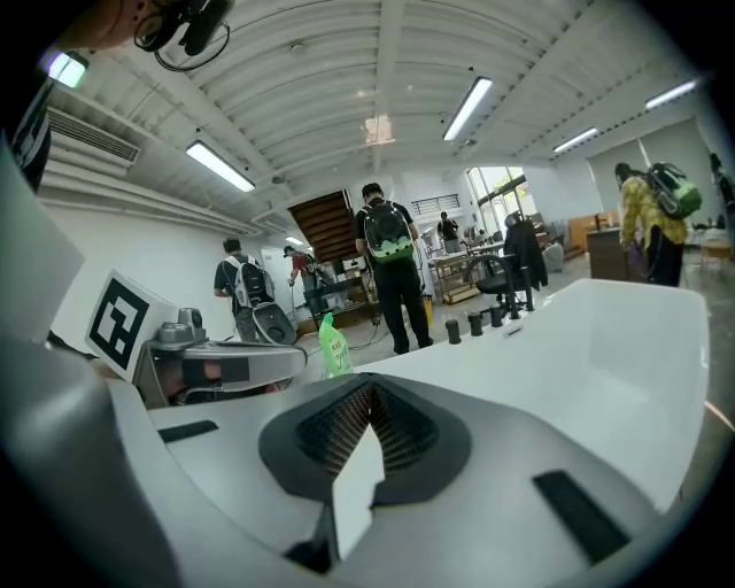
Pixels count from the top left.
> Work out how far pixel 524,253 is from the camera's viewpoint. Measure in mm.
1333 mm
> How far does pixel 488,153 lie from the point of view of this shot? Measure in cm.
287.9 cm
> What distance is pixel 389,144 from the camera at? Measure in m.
2.414 m
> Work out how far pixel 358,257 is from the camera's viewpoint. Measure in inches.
161.4 in
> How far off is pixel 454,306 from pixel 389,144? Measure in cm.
289.1 cm
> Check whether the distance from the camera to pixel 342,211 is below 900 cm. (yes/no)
yes
